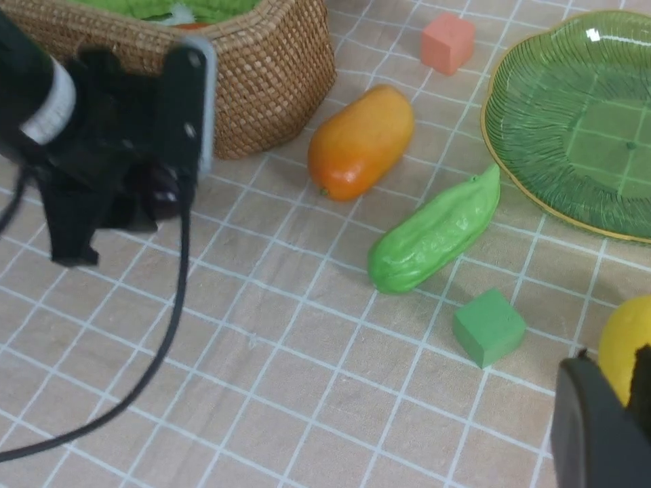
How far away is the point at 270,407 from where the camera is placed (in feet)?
1.39

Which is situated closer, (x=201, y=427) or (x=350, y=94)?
(x=201, y=427)

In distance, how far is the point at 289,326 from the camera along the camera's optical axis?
0.46 m

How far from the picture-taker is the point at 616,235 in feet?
1.38

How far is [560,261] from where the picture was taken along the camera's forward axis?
453mm

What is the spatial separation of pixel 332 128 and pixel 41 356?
0.28 meters

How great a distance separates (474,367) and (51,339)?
1.030 ft

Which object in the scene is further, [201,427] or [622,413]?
[201,427]

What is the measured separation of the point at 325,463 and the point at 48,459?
188 mm

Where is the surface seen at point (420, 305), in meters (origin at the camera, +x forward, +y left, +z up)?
(0.450, -0.070, -0.045)

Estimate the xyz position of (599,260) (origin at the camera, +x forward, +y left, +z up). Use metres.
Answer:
(0.449, -0.206, -0.012)

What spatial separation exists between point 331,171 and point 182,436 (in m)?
0.22

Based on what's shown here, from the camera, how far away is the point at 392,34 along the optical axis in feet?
2.04

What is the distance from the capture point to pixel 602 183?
484 millimetres

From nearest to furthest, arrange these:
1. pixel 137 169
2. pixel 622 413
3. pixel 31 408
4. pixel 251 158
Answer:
pixel 622 413
pixel 137 169
pixel 31 408
pixel 251 158

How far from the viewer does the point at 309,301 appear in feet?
1.52

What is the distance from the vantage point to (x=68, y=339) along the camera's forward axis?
1.565 ft

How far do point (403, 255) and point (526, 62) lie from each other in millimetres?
232

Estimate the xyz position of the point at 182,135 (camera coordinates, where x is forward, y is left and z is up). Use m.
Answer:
(0.345, 0.078, 0.059)

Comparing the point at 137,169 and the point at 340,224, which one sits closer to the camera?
the point at 137,169

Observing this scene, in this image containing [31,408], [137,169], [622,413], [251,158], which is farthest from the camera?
[251,158]

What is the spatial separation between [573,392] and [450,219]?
1.140 ft

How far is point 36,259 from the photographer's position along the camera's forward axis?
0.53 metres
